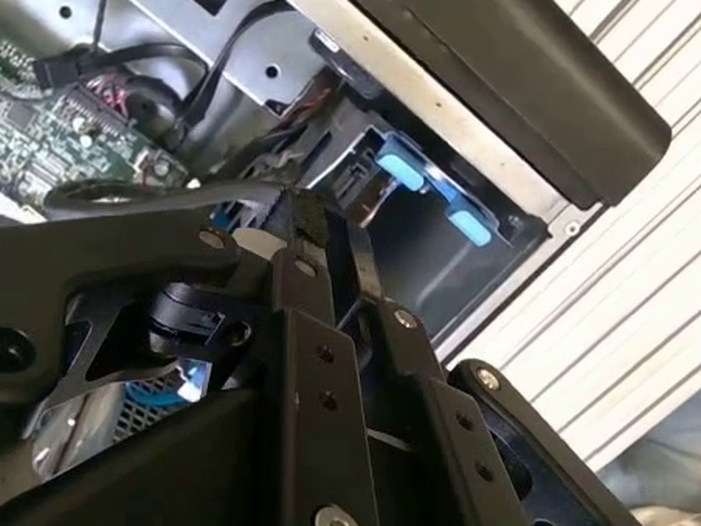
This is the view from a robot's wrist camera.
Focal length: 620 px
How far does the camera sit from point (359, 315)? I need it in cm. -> 12.9 centimetres
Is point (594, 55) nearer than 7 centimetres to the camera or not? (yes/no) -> no
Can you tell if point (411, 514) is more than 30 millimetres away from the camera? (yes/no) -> yes
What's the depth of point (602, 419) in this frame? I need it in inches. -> 18.4 inches
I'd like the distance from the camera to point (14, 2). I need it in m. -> 0.288 metres
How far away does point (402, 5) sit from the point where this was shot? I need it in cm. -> 16.5 centimetres
